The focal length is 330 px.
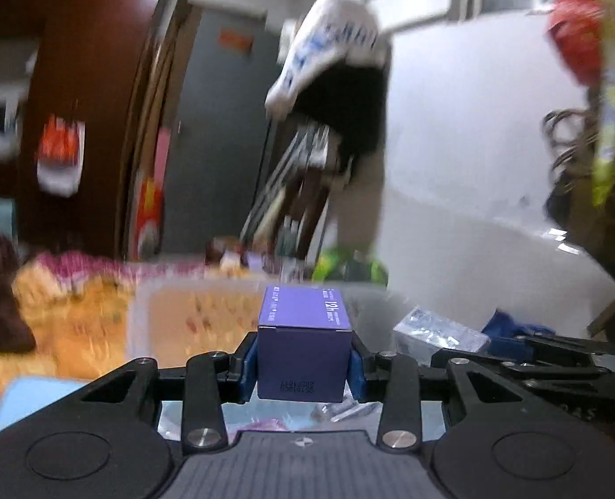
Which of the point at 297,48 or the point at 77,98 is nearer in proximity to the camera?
the point at 297,48

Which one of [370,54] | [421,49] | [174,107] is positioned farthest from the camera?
[174,107]

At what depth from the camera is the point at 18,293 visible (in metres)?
0.720

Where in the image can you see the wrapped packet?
(437, 334)

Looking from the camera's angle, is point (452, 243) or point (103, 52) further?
point (103, 52)

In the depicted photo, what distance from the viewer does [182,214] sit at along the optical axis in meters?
2.433

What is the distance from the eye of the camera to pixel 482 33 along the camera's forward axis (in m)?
0.794

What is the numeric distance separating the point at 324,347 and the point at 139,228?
2.378 meters

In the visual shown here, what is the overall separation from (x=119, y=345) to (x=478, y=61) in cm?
129.6

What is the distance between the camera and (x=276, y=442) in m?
0.059

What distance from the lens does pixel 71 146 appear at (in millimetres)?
1605

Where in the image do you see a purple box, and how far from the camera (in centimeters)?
[305,340], 12.5 centimeters

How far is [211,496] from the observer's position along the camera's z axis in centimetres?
4.3

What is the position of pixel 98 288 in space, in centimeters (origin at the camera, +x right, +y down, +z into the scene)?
(-65.0, 11.3, 87.6)

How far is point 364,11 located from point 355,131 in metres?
0.551

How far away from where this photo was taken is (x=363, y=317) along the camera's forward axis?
1.220ft

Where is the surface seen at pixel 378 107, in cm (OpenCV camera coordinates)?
(28.9, -57.8, 123.2)

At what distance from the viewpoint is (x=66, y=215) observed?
69.61 inches

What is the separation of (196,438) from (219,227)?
8.624ft
